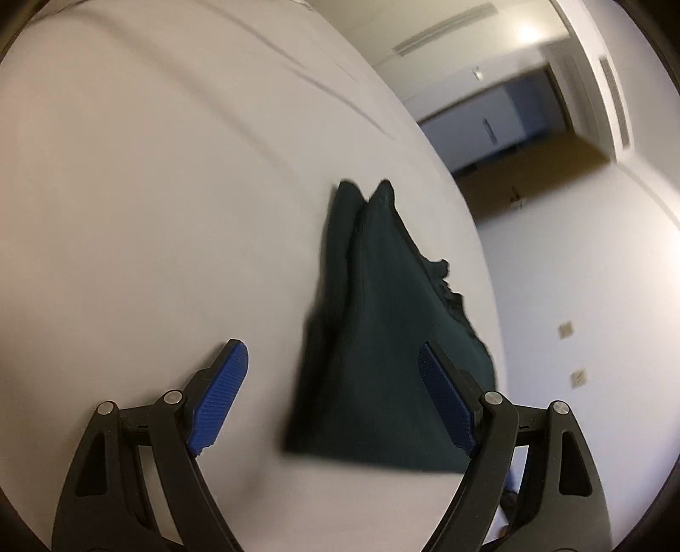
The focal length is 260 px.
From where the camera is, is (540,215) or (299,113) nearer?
(299,113)

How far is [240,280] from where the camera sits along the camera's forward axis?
0.157 meters

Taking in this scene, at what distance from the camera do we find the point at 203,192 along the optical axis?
0.155 metres

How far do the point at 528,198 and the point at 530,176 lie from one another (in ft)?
1.157

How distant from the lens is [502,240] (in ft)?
6.876

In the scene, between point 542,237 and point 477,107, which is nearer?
point 542,237

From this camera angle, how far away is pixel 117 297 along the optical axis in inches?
3.70

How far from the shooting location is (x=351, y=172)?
32.7 centimetres

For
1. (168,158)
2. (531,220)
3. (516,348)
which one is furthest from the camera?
(531,220)

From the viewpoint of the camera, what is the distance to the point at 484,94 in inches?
87.75

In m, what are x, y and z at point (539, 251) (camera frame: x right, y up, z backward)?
(1.727, 0.208, -1.728)

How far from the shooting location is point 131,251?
10.7 cm

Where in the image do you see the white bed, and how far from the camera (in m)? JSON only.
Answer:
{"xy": [148, 212], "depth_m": 0.121}

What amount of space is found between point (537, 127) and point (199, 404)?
409.2 centimetres

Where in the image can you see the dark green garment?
(382, 339)

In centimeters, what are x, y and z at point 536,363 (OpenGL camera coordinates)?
(131.2, -57.2, -127.8)

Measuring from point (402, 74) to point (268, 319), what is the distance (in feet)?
8.142

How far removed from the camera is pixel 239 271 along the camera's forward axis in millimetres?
158

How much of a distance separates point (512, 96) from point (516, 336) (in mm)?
2880
